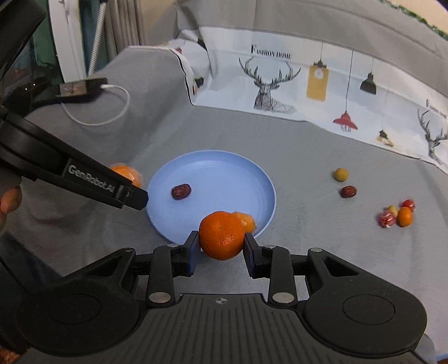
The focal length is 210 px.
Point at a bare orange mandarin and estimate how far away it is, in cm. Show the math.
Location: (222, 235)
Opposite edges: (217, 260), (224, 211)
Span in pixels = sqrt((224 - 217)**2 + (260 - 211)**2) = 49 px
Real span ~ 3.3 cm
Depth = focal length * real span / span in pixels = 210 * 3.3 / 49 = 14.1 cm
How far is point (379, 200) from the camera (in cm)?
33.4
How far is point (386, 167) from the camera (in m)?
0.40
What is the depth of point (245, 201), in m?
0.33
